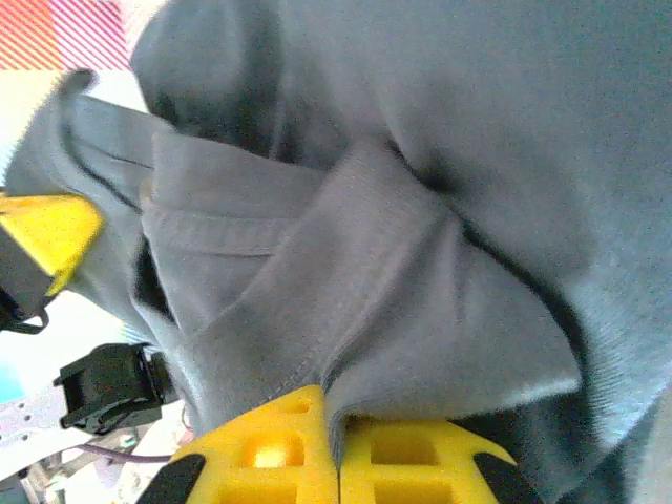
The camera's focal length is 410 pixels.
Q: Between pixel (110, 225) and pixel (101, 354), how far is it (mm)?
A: 304 millimetres
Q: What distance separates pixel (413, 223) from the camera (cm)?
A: 9 centimetres
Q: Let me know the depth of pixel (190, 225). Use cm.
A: 12 centimetres
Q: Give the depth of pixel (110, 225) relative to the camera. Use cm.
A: 20 centimetres
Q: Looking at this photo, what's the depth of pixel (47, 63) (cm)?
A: 55 centimetres
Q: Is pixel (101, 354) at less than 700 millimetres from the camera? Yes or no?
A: yes
